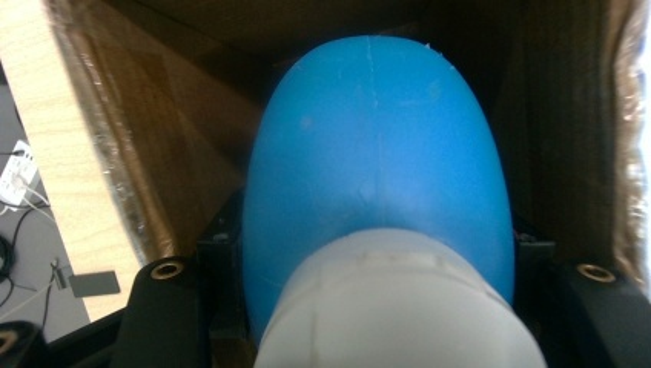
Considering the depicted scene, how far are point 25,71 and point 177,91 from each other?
262 mm

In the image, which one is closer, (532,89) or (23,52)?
(532,89)

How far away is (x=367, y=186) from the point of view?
65mm

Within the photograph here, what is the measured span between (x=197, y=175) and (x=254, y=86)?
0.259 feet

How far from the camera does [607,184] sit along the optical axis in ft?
0.20

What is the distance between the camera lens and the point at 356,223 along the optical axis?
2.55 inches

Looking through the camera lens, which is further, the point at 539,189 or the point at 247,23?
the point at 247,23

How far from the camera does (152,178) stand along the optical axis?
2.95 inches

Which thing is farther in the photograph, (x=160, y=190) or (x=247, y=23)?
(x=247, y=23)

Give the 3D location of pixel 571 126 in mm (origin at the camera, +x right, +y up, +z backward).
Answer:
(51, 12, -68)

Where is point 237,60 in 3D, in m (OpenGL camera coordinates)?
(-0.037, 0.052, -0.140)

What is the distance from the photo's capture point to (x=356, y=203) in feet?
0.21

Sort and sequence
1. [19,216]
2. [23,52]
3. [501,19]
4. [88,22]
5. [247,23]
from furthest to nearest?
[19,216], [23,52], [247,23], [501,19], [88,22]

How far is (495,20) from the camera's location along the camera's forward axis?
0.10 meters

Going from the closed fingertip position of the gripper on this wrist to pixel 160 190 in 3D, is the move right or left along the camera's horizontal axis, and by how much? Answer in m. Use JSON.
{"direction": "left", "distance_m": 0.048}

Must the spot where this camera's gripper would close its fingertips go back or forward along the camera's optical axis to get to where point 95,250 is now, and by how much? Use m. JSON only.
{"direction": "forward", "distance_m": 0.170}

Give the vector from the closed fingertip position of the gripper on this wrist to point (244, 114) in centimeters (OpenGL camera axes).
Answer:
(-4.2, 3.6, -2.1)

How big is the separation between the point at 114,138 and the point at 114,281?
0.28 metres

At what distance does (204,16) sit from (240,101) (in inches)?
1.51

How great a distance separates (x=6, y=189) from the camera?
3.314 feet

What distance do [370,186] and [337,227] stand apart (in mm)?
10

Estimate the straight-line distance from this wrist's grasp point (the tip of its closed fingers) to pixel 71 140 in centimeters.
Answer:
26.4

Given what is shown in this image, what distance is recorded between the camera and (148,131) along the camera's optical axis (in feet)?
0.25

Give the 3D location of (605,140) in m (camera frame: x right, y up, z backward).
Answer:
(0.051, 0.008, -0.060)

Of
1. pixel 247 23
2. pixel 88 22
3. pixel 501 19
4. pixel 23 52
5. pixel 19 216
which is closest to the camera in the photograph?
pixel 88 22

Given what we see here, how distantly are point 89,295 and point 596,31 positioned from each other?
371mm

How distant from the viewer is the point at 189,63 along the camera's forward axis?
101mm
